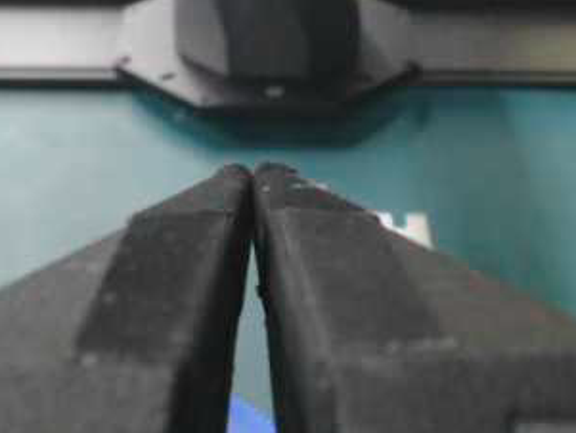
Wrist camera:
What's the length of the vector from the spot at pixel x=416, y=393 to the spot at pixel x=458, y=35?
[a] 156.4 cm
[b] 82.5 cm
b
Give an estimate of the distance between the spot at pixel x=330, y=380 and the spot at pixel x=111, y=125.
[a] 27.6 cm
[b] 70.3 cm
[c] 44.1 cm
b
From the camera, how far is the spot at pixel x=458, y=35?
[a] 89.1 cm
[b] 43.6 cm
a
